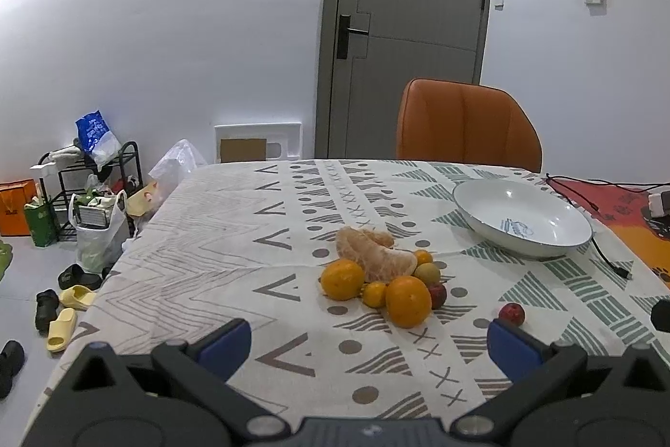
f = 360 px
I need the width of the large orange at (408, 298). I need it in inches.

1.5 inches.

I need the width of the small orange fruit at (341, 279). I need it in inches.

1.6 inches.

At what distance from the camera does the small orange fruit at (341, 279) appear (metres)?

0.316 metres.

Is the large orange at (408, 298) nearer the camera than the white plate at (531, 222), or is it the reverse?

The large orange.

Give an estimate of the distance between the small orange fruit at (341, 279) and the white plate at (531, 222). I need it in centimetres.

33.1 centimetres.

